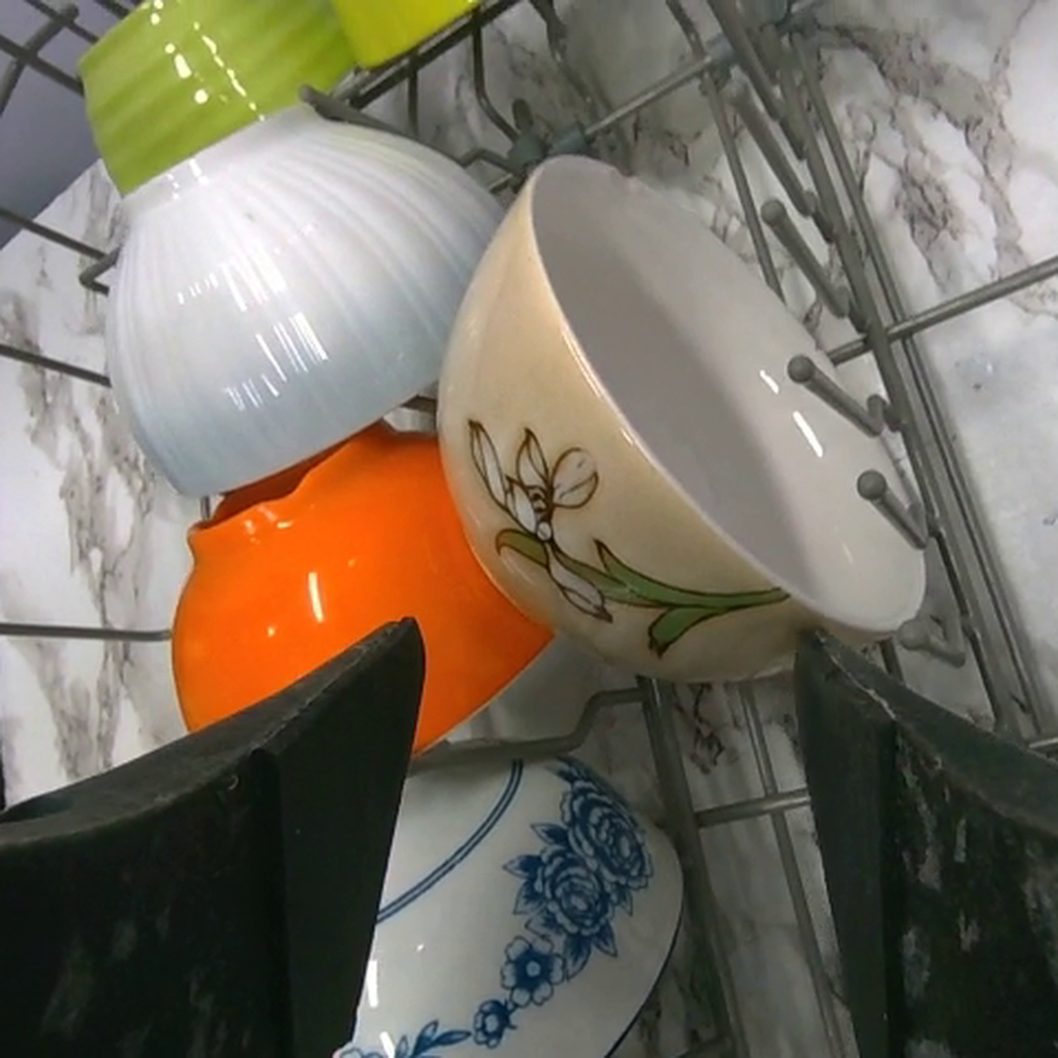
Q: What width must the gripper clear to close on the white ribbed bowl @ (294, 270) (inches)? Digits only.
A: 4
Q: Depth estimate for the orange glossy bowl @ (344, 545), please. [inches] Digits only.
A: 7
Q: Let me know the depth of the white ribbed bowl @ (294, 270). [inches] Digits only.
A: 7
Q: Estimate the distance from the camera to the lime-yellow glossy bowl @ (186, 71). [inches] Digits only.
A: 11
